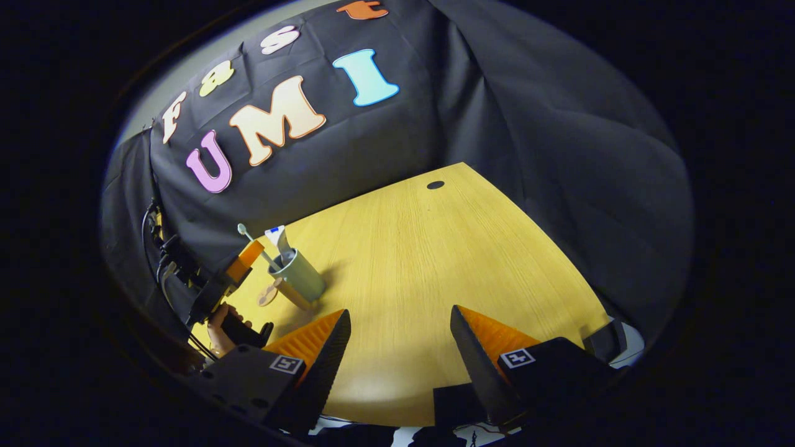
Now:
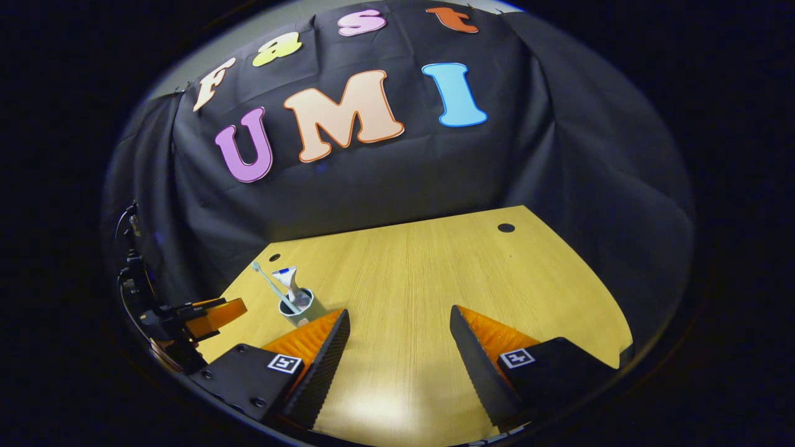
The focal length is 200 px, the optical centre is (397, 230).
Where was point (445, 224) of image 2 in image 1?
[379, 193]
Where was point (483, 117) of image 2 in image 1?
[395, 89]
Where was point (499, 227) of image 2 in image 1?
[428, 186]
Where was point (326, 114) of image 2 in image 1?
[261, 123]
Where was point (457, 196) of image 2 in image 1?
[389, 166]
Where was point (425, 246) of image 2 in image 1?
[355, 215]
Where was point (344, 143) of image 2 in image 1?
[280, 142]
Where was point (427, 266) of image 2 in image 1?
[350, 231]
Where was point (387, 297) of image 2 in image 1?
[315, 261]
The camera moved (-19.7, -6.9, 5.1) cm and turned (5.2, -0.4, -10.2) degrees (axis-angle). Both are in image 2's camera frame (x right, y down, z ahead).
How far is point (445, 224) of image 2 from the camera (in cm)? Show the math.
Same point in image 1: (379, 193)
Lens distortion: small
With the camera's turn undone = (379, 193) rotated by (-5.2, 0.4, 10.2) degrees = (386, 209)
Shift in x = 386 - 445 = -59 px
Pixels from centre = 386 - 397 = -11 px
Depth = (focal length × move right - pixels from centre × move ahead) / shift = (200 × (-19.7) - (-11) × 5.1) / (-59) = (-3940 - (-56.1)) / (-59) = -3883.9 / (-59) = 65.8 cm
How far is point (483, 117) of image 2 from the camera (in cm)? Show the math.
Same point in image 1: (395, 89)
Lens distortion: too large to triangulate
Estimated depth ≈ 53.4 cm
